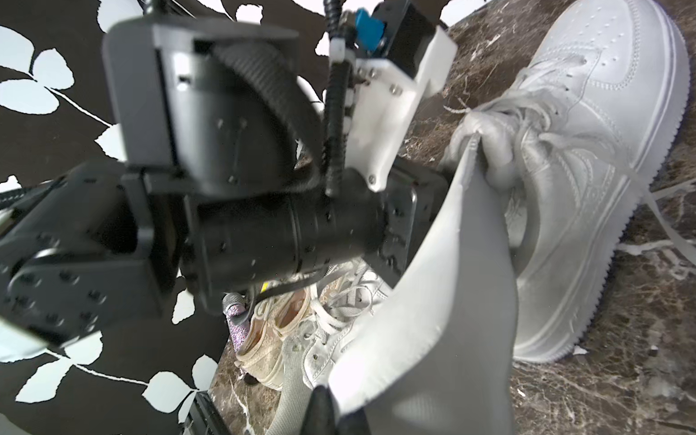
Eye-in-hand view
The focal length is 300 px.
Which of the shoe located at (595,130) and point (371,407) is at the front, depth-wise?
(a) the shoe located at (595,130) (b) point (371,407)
b

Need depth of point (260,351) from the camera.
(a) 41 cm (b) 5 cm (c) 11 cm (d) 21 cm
a

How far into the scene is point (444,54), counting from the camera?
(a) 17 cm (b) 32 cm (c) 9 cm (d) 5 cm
a

